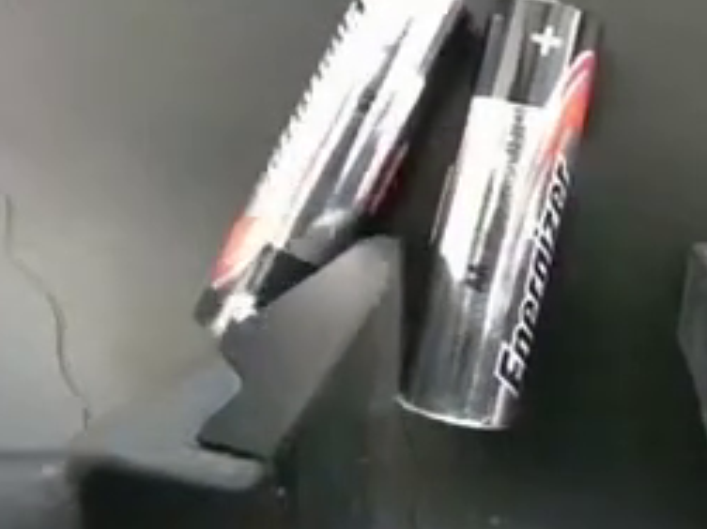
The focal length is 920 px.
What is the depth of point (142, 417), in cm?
6.4
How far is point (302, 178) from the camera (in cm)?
11.3
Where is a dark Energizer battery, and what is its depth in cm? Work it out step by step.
Pixel: (533, 88)
Edges: (444, 198), (560, 224)
Size in the image = √((560 − 444)² + (224 − 198)²) = 119 px
Real size ≈ 1.4 cm
Depth = focal length × real size ÷ size in the image = 920 × 1.4 ÷ 119 = 10.8 cm
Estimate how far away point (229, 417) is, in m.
0.064
